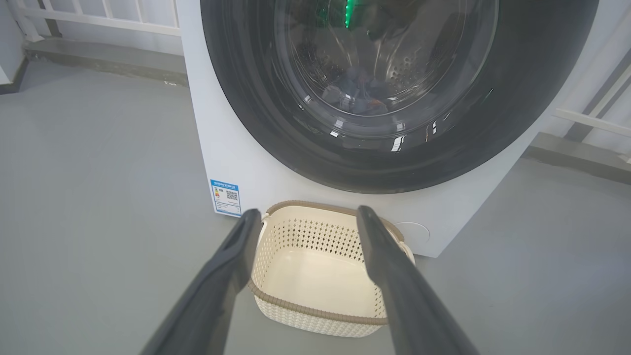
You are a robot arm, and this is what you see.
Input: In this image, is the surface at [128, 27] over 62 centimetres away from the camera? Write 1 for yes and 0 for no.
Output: 1
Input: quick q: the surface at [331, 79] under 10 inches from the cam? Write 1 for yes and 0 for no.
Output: 0
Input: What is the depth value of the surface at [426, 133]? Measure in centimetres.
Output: 38.5 centimetres
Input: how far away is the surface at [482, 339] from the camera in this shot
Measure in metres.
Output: 0.473 metres
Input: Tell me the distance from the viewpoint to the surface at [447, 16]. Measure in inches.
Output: 12.3 inches
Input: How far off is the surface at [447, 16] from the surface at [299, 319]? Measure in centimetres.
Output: 49.3 centimetres
